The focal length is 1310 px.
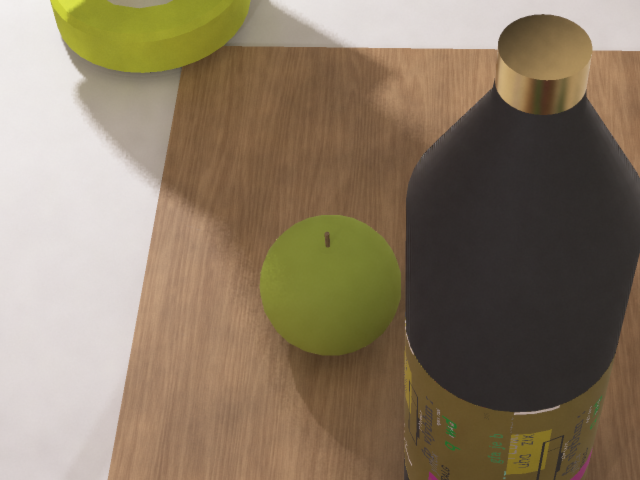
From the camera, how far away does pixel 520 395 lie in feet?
1.661

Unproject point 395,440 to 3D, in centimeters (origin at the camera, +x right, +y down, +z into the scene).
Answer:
(3.9, 10.5, 68.6)

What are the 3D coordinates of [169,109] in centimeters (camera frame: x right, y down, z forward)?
(-9.7, -8.4, 84.2)

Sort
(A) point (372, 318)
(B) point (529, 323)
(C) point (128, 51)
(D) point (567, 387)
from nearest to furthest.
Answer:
1. (B) point (529, 323)
2. (D) point (567, 387)
3. (A) point (372, 318)
4. (C) point (128, 51)

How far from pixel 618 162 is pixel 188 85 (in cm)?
44.3

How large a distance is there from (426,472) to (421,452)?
13 millimetres

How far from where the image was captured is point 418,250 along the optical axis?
1.562 ft

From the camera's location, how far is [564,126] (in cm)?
42.9

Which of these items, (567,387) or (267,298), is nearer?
(567,387)

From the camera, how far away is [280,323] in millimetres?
686

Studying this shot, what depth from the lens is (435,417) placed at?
1.799ft

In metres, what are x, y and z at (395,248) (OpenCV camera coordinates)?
(0.044, 0.005, 0.762)

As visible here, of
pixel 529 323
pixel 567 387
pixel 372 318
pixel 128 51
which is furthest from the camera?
pixel 128 51

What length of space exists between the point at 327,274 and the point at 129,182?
19.0 cm

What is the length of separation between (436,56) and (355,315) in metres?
0.249

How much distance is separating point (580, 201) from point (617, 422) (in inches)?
10.83

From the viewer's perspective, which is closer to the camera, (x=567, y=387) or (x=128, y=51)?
(x=567, y=387)

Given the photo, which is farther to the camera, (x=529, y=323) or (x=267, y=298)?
(x=267, y=298)

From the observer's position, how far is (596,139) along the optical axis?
1.450 feet

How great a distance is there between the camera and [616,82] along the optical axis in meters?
0.834

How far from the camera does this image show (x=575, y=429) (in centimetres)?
54.3

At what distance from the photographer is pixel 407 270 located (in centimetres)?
50.6

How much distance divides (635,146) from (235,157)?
0.804 feet
